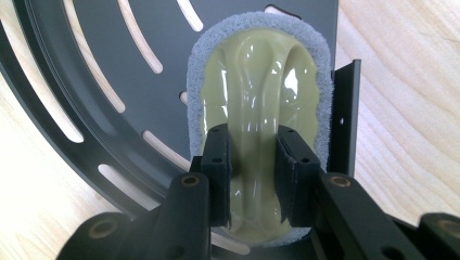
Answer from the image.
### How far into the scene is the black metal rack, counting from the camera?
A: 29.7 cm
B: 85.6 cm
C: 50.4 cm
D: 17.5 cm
D

